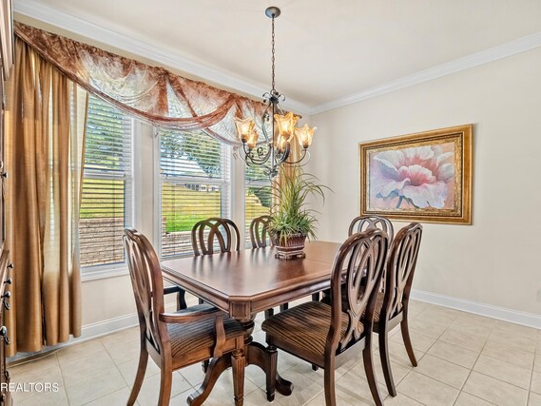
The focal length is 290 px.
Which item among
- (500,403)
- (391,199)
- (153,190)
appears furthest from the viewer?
(391,199)

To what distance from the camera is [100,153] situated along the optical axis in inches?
105

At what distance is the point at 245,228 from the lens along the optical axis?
380 cm

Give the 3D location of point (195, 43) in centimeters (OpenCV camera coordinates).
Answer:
(-70, -150, 278)

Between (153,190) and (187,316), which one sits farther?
(153,190)

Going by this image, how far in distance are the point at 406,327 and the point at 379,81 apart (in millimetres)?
2877

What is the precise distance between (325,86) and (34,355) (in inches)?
156

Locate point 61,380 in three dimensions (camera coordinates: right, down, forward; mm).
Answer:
(-1394, 1188, 1992)

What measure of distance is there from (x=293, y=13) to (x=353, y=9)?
47 centimetres

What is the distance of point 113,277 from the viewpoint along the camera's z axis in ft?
8.98

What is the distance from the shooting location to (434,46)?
281cm

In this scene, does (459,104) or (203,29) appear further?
(459,104)

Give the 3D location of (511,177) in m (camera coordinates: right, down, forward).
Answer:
(2.36, -0.25, 2.81)

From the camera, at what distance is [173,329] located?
164 centimetres

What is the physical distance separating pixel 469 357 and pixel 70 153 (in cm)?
350

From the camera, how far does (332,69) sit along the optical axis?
331 cm

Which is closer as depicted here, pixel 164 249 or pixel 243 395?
pixel 243 395

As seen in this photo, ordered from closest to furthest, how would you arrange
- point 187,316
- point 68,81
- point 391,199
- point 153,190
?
point 187,316, point 68,81, point 153,190, point 391,199

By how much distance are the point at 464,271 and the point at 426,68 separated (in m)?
2.29

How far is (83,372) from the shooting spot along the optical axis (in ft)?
6.86

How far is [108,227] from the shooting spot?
2722 millimetres

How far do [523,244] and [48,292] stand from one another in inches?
163

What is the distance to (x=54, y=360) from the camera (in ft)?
7.34
